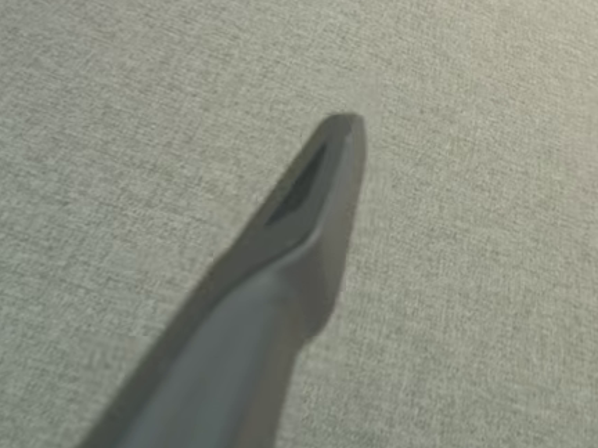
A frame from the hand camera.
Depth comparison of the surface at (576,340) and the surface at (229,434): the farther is the surface at (576,340).
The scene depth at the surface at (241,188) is two hundred twenty-four millimetres.
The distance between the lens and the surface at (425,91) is two hundred sixty-six millimetres.
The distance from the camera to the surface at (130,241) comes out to two hundred nine millimetres.
